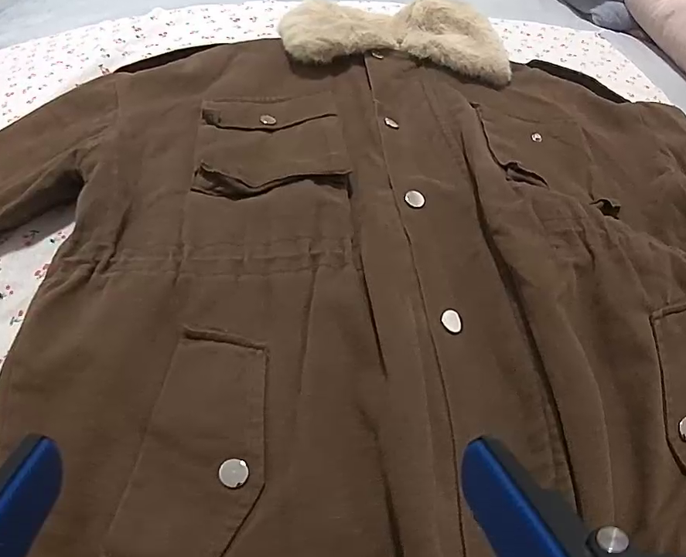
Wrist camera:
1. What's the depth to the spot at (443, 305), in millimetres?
That's 279 millimetres.
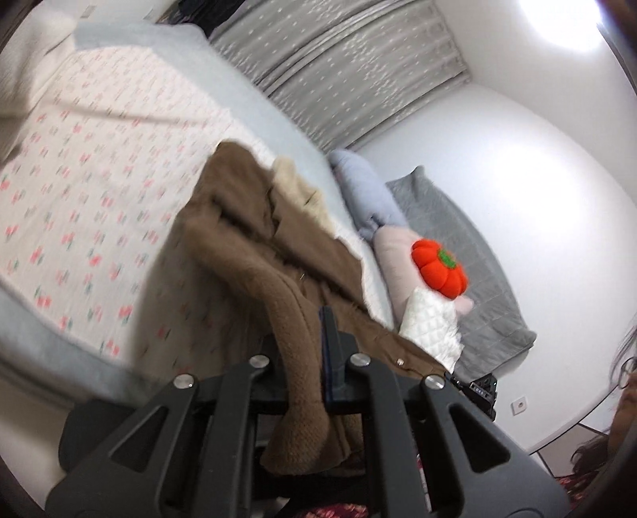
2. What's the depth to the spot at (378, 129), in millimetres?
That's 2480 millimetres.
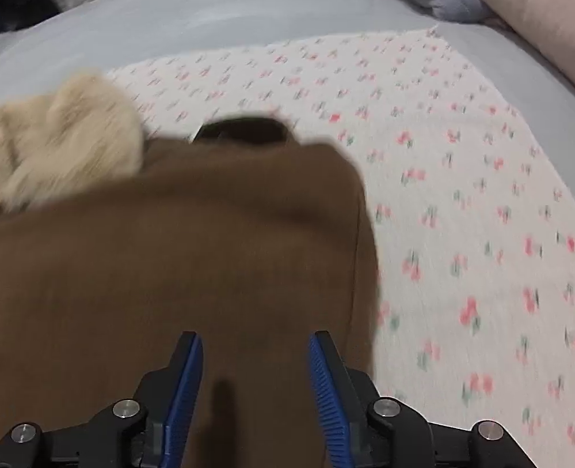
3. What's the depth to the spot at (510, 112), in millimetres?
That's 291 millimetres.
